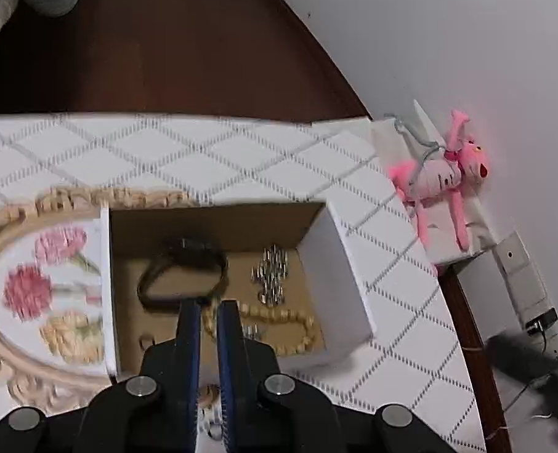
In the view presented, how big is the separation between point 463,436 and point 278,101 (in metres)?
1.16

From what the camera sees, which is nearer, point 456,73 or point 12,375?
point 12,375

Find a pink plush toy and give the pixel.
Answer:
(442, 182)

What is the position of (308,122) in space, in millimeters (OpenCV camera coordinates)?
(106, -349, 1245)

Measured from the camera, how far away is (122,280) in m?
0.28

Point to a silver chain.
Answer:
(273, 277)

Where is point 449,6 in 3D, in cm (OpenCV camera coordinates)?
(48.4, -56.3, 81.0)

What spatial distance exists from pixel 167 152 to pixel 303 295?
7.90 inches

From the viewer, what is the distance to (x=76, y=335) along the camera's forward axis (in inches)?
9.68

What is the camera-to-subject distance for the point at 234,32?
148.3cm

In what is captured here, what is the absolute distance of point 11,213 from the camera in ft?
0.91

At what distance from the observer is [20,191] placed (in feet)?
0.96

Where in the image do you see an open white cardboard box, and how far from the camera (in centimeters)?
(343,280), 28.7 centimeters

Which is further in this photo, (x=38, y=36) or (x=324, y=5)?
(x=324, y=5)

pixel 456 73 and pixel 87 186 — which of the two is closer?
pixel 87 186

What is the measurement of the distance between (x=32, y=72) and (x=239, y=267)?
1149mm

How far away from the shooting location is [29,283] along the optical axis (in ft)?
0.83

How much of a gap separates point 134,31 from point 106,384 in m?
1.44

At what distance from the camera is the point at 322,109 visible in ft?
4.35

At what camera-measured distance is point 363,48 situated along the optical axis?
3.956ft

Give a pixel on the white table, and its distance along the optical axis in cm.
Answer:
(202, 151), 39.4 cm

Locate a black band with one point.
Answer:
(183,271)
